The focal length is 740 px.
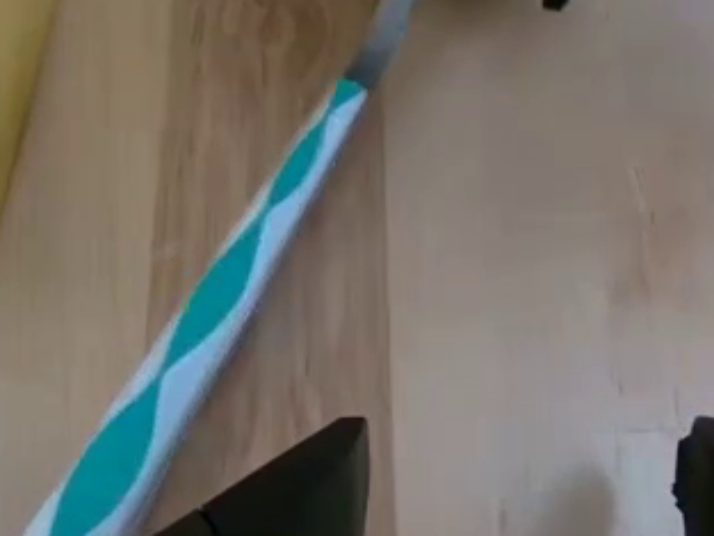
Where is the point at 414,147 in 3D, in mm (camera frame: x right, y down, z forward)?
(13, -25, 160)

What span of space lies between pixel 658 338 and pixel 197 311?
0.088m

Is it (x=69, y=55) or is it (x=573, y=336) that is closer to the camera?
(x=573, y=336)

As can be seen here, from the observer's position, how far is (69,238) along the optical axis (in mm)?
157

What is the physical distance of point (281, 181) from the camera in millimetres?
149

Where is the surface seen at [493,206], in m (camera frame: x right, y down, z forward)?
(0.029, -0.013, 0.153)

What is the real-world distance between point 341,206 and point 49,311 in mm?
60

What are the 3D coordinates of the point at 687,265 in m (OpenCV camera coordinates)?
(0.068, -0.001, 0.145)

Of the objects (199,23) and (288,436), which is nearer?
(288,436)

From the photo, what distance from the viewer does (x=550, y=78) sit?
164 mm

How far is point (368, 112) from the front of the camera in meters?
0.164

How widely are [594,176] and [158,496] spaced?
0.107 metres

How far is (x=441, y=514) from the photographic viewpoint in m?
0.130

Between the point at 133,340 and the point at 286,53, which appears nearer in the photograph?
the point at 133,340

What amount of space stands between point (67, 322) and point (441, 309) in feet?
0.236

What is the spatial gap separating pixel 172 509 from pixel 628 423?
85 millimetres

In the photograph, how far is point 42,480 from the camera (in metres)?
0.138

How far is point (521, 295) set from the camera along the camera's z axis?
14.5 centimetres

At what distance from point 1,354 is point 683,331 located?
0.131 metres

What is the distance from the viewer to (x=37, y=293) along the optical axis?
6.00 inches

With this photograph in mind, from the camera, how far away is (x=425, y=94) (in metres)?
0.165
